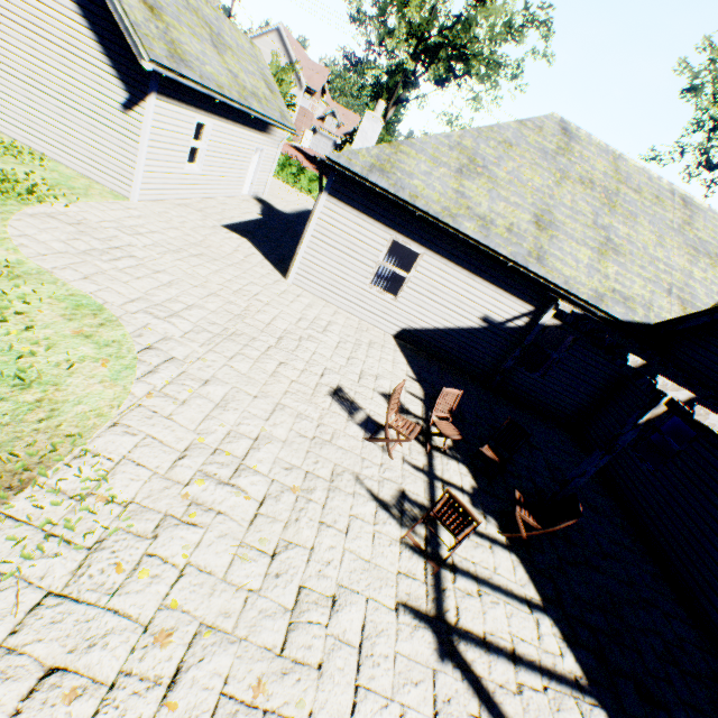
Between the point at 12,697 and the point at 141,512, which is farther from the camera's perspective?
the point at 141,512

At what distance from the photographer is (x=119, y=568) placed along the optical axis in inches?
125

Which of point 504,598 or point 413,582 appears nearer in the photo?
point 413,582

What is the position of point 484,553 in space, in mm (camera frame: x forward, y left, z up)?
(5316, -1852, -2882)

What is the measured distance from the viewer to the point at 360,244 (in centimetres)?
985

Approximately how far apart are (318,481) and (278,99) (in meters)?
18.9

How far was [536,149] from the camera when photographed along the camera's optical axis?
11172 mm

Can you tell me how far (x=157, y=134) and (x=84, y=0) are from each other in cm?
278

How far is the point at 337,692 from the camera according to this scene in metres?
3.16

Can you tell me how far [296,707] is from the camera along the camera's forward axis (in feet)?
9.70

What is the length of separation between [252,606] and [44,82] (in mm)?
13123

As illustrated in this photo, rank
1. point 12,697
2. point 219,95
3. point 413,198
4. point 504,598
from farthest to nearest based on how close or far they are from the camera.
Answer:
1. point 219,95
2. point 413,198
3. point 504,598
4. point 12,697

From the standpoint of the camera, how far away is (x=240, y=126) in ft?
44.5

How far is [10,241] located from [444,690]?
358 inches

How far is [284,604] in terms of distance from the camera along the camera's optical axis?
3545 mm

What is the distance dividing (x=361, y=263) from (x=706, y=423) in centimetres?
782

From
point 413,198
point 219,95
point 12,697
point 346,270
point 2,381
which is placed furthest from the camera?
point 219,95

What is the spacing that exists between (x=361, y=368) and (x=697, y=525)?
24.2 ft

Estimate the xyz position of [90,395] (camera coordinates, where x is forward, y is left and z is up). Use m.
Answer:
(4.46, 3.34, -0.45)

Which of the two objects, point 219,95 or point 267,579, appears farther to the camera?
point 219,95

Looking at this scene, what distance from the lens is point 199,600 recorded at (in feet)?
10.7

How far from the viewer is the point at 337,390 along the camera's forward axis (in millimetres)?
7062

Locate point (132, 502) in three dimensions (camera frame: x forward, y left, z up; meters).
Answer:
(3.68, 2.31, -1.46)
